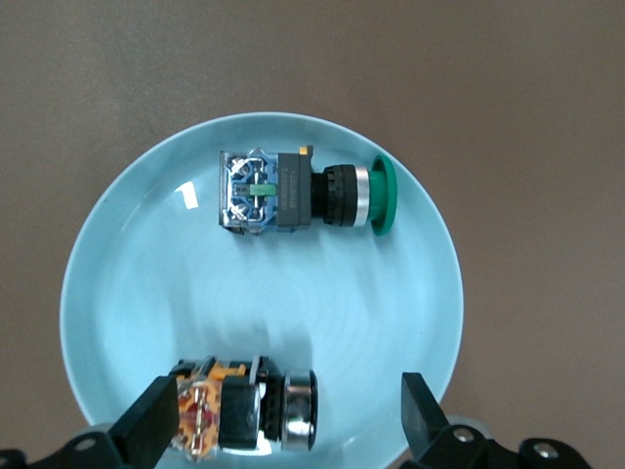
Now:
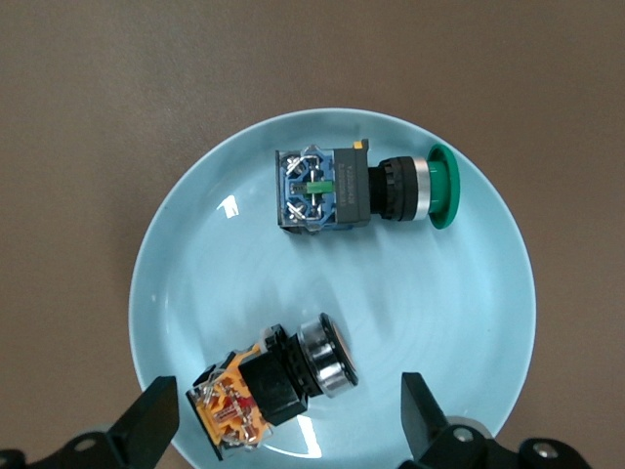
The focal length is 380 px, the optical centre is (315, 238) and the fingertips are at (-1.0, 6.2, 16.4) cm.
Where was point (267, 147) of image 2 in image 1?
[215, 145]
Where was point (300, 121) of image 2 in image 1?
[248, 123]
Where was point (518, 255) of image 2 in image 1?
[450, 264]
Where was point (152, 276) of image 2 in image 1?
[89, 268]
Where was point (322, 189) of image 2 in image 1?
[265, 191]
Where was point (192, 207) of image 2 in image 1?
[135, 201]
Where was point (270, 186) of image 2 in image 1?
[216, 184]
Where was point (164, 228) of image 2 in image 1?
[103, 221]
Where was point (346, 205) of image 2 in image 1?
[287, 209]
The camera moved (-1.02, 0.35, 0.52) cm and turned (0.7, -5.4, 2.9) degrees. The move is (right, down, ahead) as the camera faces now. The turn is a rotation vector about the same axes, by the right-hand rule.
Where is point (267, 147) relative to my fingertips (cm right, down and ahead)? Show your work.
Same point in image 1: (215, 145)
Lens distortion: small
Corrected for the turn = (215, 145) rotated by (-0.7, 5.4, -2.9) degrees = (248, 156)
Parallax in x = 248 − 267 = -19 px
Pixels from centre = 248 − 315 = -67 px
Depth = (focal length × move right − pixels from centre × move ahead) / parallax = (380 × (-1.02) − (-67) × 0.52) / (-19) = (-387.6 − (-34.84)) / (-19) = -352.76 / (-19) = 18.6 cm
Right of the camera = (x − centre x) × depth / focal length = (267 − 315) × 18.6 / 380 = -2.3 cm
Down from the camera = (y − centre y) × depth / focal length = (147 − 238) × 18.6 / 380 = -4.5 cm
From the fingertips = (right, down, depth) − fingertips = (-2.3, -4.5, 18.6) − (-1.0, 6.2, 16.4) = (-1.3, -10.7, 2.2) cm
Between the fingers? no
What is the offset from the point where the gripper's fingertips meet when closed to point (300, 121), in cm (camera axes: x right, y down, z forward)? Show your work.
Same point in image 1: (248, 123)
Lens distortion: small
Corrected for the turn = (248, 123) rotated by (-0.7, 5.4, -2.9) degrees = (279, 132)
Parallax in x = 279 − 300 = -21 px
Pixels from centre = 279 − 315 = -36 px
Depth = (focal length × move right − pixels from centre × move ahead) / parallax = (380 × (-1.02) − (-36) × 0.52) / (-21) = (-387.6 − (-18.72)) / (-21) = -368.88 / (-21) = 17.6 cm
Right of the camera = (x − centre x) × depth / focal length = (300 − 315) × 17.6 / 380 = -0.7 cm
Down from the camera = (y − centre y) × depth / focal length = (121 − 238) × 17.6 / 380 = -5.4 cm
From the fingertips = (right, down, depth) − fingertips = (-0.7, -5.4, 17.6) − (-1.0, 6.2, 16.4) = (0.3, -11.6, 1.2) cm
Between the fingers? no
